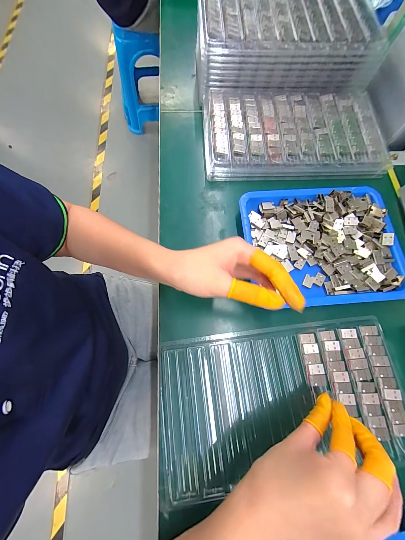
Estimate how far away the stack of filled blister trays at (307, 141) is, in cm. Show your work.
Endpoints: (204, 135), (381, 130)
Physical size ~ 30.3 cm
Size in pixels = sqrt((381 - 204)**2 + (135 - 130)**2) = 177 px
Focal length ~ 220 px
Distance from the camera = focal length * physical size / size in pixels = 220 * 30.3 / 177 = 37.7 cm
